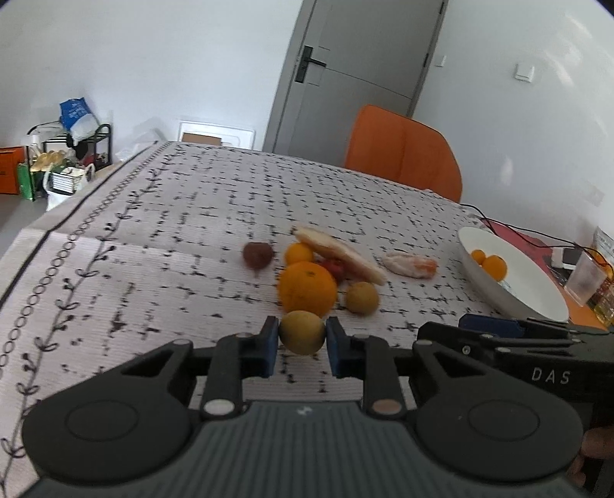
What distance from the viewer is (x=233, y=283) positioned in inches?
8.36

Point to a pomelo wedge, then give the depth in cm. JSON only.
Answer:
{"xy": [341, 255], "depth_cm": 24.1}

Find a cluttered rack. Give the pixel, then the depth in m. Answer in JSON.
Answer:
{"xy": [68, 160], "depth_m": 1.157}

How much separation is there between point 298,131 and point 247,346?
1710 mm

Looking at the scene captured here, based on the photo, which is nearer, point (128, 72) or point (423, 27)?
point (128, 72)

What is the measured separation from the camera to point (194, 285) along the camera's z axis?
0.198m

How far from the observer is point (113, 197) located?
10.27 inches

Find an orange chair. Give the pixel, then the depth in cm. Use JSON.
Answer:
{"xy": [403, 151], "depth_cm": 86.6}

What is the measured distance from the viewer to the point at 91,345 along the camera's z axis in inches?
4.94

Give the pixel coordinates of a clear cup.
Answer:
(586, 280)

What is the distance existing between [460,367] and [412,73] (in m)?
1.956

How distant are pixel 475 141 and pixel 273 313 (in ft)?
4.493

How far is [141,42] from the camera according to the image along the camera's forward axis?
44.80 inches

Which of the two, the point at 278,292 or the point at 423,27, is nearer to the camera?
the point at 278,292

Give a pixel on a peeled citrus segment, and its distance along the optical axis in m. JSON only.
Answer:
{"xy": [411, 265], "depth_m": 0.282}

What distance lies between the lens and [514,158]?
905 mm

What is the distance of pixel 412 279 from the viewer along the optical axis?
28.7cm

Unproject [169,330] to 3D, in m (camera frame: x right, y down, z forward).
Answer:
(-0.084, 0.050, 0.156)

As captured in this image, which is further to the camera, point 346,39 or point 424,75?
point 424,75

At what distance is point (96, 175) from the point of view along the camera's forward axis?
4.121 feet

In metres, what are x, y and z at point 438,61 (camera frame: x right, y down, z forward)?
(0.827, -1.182, 1.371)

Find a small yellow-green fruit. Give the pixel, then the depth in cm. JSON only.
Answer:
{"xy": [302, 332], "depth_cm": 13.2}

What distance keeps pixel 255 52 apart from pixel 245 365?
5.634ft
